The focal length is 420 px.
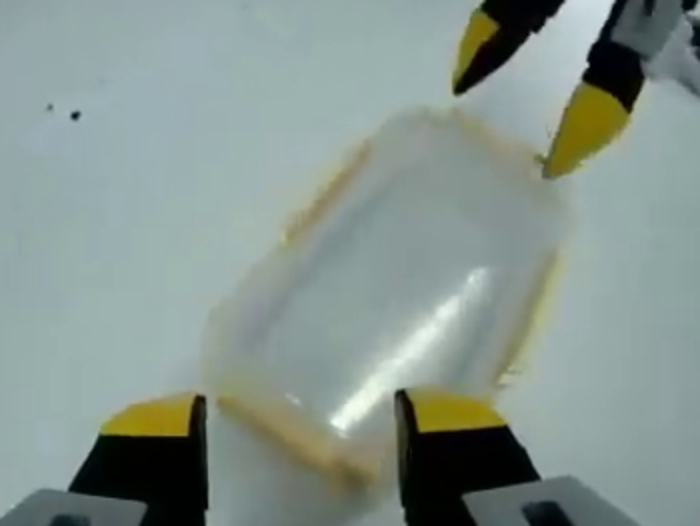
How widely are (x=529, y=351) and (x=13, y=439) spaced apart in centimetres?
30.4

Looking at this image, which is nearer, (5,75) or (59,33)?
(5,75)

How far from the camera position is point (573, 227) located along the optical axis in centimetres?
28.1

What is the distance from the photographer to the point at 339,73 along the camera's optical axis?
12.82 inches

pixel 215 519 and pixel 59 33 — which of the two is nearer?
pixel 215 519

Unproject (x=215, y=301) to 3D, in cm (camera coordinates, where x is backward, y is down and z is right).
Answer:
(-22.8, 2.2, -7.4)

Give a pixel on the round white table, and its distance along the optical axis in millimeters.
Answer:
(55, 215), 236 millimeters

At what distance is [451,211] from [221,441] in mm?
197

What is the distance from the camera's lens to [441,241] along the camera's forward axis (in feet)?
0.863

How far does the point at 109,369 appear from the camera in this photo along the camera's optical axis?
20.1 centimetres

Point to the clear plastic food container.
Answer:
[393,289]

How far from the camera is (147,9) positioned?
0.354 m

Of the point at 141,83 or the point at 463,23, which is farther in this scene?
the point at 463,23

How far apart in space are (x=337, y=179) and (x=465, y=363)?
0.465 feet

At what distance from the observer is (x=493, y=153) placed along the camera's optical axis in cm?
30.4

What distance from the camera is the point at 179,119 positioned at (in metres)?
0.286

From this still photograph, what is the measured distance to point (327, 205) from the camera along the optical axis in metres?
0.265

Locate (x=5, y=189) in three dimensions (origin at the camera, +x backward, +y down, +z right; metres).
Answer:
(-0.239, -0.046, -0.258)

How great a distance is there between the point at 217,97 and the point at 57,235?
0.528ft
